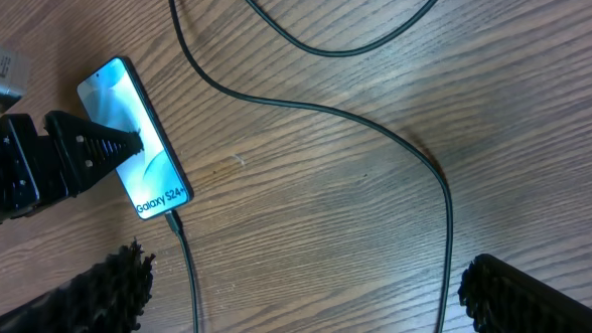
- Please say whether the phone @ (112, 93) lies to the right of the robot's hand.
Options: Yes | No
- No
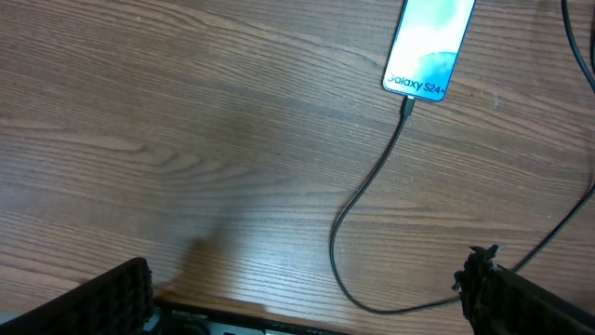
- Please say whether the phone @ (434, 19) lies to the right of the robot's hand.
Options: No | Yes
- Yes
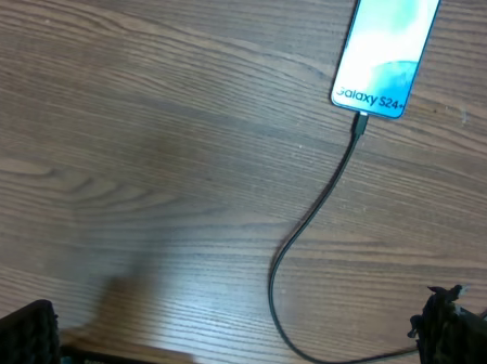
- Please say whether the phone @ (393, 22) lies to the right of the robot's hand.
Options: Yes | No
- Yes
